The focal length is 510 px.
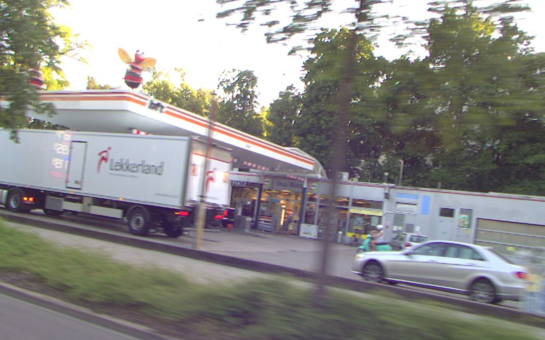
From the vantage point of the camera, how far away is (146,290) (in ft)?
22.2

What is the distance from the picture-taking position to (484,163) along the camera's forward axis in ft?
152

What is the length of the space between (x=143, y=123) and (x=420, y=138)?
4283 centimetres

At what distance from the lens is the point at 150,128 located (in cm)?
2219

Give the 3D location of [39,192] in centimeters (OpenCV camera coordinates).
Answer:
(-1135, 105, 2444)

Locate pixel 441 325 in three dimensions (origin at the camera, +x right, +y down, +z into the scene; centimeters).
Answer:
(168, 149, 493)

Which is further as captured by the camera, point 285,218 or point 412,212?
point 285,218

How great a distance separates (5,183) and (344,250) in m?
17.7

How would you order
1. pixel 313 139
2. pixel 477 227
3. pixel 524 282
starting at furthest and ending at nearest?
pixel 313 139
pixel 477 227
pixel 524 282

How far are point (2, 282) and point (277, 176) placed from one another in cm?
3078

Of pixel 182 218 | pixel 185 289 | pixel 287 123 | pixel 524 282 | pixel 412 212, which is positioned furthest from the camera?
pixel 287 123

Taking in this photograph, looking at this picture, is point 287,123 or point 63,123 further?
point 287,123

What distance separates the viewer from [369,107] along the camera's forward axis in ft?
25.1

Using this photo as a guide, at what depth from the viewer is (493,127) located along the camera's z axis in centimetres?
711

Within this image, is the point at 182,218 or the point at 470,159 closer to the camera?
the point at 182,218

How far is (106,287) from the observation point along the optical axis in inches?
264

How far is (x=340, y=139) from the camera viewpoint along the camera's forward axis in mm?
5933

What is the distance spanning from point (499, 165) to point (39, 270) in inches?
2047

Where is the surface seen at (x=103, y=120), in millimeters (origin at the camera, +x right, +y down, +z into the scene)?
(-7213, -2023, 21686)

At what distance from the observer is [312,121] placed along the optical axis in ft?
166

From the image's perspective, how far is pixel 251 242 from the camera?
25.1m

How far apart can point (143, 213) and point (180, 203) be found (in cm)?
188

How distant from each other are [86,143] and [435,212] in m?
21.2
